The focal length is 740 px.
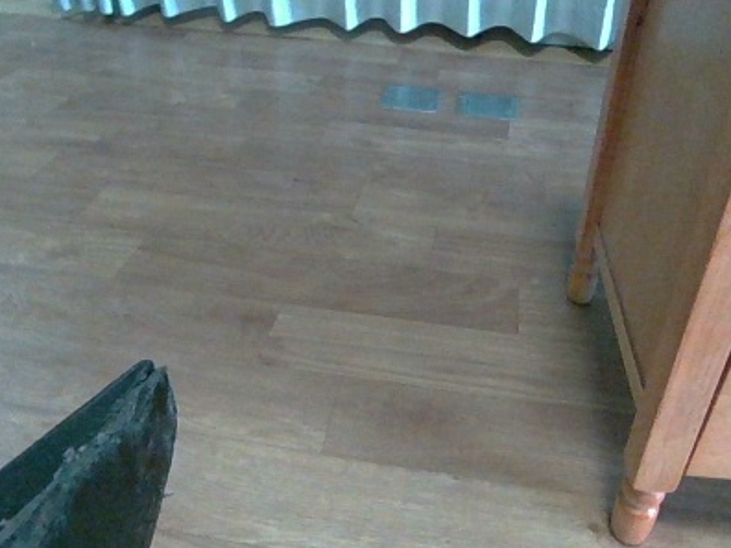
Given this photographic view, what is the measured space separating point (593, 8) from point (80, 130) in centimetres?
125.0

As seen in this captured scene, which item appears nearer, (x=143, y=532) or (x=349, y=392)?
(x=143, y=532)

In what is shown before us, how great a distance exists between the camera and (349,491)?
2.442 feet

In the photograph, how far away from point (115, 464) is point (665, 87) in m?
0.641

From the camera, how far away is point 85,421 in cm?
8.5

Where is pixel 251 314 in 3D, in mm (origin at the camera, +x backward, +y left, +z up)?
(-975, 148, -53)

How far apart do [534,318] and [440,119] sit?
667mm

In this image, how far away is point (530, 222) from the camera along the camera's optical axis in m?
1.173

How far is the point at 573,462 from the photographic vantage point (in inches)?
30.35

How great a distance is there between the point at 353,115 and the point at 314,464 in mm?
920

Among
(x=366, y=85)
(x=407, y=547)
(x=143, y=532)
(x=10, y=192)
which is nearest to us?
(x=143, y=532)

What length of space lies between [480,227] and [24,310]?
2.181ft

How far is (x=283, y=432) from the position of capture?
0.810m

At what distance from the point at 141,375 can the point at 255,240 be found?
1038mm

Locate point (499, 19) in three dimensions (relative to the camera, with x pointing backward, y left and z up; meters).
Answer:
(-1.863, -0.346, 0.658)

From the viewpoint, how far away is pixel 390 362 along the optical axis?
0.903m

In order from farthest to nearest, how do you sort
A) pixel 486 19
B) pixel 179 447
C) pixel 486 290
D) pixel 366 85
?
pixel 486 19
pixel 366 85
pixel 486 290
pixel 179 447

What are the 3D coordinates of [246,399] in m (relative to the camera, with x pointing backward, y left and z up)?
(-0.849, 0.135, -0.142)

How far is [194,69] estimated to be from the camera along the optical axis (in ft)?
5.713

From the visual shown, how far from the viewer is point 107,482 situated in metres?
0.087

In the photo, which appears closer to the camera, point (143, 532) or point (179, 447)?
point (143, 532)

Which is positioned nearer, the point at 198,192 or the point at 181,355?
the point at 181,355

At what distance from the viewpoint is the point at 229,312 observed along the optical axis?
97.8 cm
